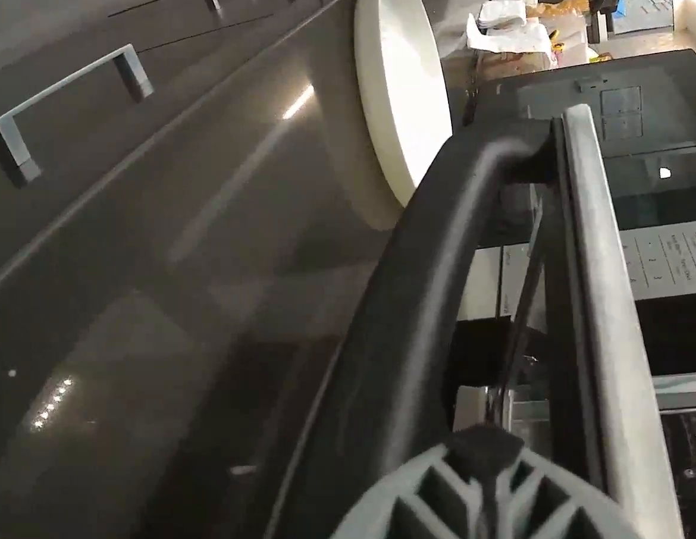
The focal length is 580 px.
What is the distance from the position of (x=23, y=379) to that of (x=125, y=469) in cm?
3.6

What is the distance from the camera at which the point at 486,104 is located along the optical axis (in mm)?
709

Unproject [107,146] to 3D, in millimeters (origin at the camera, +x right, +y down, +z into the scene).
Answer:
(-73, -37, 184)

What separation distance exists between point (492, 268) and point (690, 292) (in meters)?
0.143

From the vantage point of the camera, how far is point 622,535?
75mm

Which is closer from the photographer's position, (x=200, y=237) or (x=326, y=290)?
(x=200, y=237)

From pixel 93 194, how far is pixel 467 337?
10.68 inches

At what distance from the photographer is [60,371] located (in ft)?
0.452

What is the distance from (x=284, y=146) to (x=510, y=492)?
0.636 ft

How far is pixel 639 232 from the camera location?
1.305 feet

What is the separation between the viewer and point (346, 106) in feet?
1.077

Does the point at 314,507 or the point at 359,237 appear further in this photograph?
the point at 359,237

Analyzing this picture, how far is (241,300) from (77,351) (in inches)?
2.86

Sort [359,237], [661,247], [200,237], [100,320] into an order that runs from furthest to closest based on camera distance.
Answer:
[661,247] → [359,237] → [200,237] → [100,320]

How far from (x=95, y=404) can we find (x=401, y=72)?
36.4 centimetres

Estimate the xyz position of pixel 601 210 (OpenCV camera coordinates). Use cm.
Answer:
(7.5, -1.9, 16.6)

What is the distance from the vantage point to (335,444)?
0.108 meters

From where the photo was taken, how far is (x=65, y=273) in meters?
0.144

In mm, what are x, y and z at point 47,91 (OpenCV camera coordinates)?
(-139, -81, 276)

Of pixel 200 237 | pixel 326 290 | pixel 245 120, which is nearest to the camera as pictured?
pixel 200 237

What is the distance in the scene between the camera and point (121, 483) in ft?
0.481

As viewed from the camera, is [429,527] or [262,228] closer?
[429,527]

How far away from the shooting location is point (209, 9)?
23.49 inches
